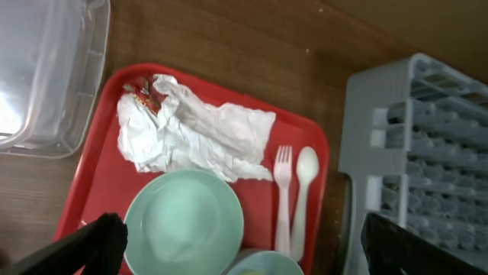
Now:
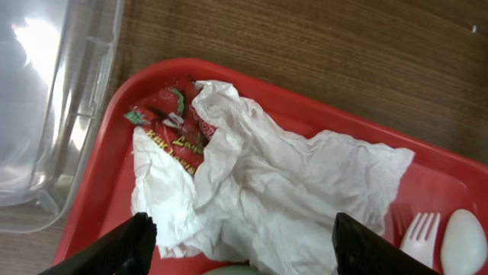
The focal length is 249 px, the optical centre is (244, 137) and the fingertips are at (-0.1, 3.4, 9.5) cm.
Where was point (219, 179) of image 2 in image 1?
[169, 115]
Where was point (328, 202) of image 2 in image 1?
[229, 140]
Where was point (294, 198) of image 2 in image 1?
[209, 134]
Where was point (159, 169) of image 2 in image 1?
[134, 122]
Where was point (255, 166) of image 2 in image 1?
[187, 116]
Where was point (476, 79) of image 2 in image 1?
[310, 75]
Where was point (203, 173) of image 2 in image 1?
[161, 112]
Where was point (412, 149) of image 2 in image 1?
[275, 112]
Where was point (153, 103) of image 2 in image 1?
[134, 82]
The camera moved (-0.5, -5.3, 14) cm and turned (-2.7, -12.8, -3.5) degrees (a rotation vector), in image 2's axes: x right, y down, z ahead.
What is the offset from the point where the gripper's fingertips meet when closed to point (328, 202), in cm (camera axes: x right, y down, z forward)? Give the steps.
In image 1: (229, 140)
Lens distortion: small
With the camera's turn undone = (229, 140) rotated by (2.7, 12.8, 3.5) degrees = (285, 129)
Parallax in y = 129 - 202 = -73 px
Pixels from centre = 129 - 137 = -8 px
Depth = (focal length * move down - pixels from centre * move ahead) / parallax = (249 * (-5.3) - (-8) * 14) / (-73) = (-1319.7 - (-112)) / (-73) = -1207.7 / (-73) = 16.5 cm
Right of the camera = (x - centre x) * depth / focal length = (328 - 244) * 16.5 / 249 = 5.6 cm
Down from the camera = (y - centre y) * depth / focal length = (202 - 137) * 16.5 / 249 = 4.3 cm
From the fingertips = (right, down, depth) - fingertips = (5.6, 4.3, 16.5) - (-0.1, 3.4, 9.5) = (5.7, 0.9, 7.0) cm
Between the fingers? no
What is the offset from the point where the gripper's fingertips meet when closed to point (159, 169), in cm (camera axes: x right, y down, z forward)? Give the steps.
In image 1: (134, 122)
Lens distortion: small
With the camera's turn undone = (134, 122) rotated by (2.7, 12.8, 3.5) degrees = (196, 107)
Parallax in y = 107 - 169 = -62 px
Pixels from centre = 107 - 137 = -30 px
Depth = (focal length * move down - pixels from centre * move ahead) / parallax = (249 * (-5.3) - (-30) * 14) / (-62) = (-1319.7 - (-420)) / (-62) = -899.7 / (-62) = 14.5 cm
Right of the camera = (x - centre x) * depth / focal length = (159 - 244) * 14.5 / 249 = -4.9 cm
Down from the camera = (y - centre y) * depth / focal length = (169 - 137) * 14.5 / 249 = 1.9 cm
From the fingertips = (right, down, depth) - fingertips = (-4.9, 1.9, 14.5) - (-0.1, 3.4, 9.5) = (-4.8, -1.5, 5.0) cm
Between the fingers? no
